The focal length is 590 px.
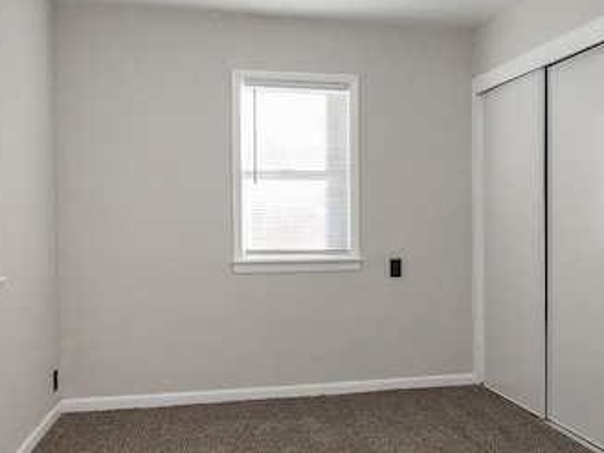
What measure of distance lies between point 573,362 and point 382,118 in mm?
1953

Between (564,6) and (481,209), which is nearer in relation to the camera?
(564,6)

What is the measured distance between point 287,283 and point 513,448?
167cm

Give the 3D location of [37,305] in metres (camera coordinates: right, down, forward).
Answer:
(-1.45, 0.43, 3.24)

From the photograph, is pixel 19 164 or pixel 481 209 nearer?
pixel 19 164

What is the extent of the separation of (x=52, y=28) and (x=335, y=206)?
213cm

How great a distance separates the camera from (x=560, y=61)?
334 cm

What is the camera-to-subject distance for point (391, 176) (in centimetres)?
414

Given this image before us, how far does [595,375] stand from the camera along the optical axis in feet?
10.2

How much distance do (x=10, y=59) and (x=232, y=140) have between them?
4.80 feet

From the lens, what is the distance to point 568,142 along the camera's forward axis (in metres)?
3.32

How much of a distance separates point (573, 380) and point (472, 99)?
6.54 feet

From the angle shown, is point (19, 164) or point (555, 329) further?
point (555, 329)

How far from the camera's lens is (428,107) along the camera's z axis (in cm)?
419

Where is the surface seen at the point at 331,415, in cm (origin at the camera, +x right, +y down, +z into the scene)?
(18, 115, 363)

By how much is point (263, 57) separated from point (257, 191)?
894 millimetres

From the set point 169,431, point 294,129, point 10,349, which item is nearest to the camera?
point 10,349

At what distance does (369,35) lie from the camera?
4086 millimetres

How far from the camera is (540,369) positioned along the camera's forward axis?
141 inches

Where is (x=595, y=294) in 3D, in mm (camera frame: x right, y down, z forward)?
(1518, 349, 3090)

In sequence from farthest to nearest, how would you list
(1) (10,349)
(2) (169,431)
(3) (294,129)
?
(3) (294,129), (2) (169,431), (1) (10,349)

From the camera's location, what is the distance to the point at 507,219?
3.89 m

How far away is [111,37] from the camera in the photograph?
371 cm
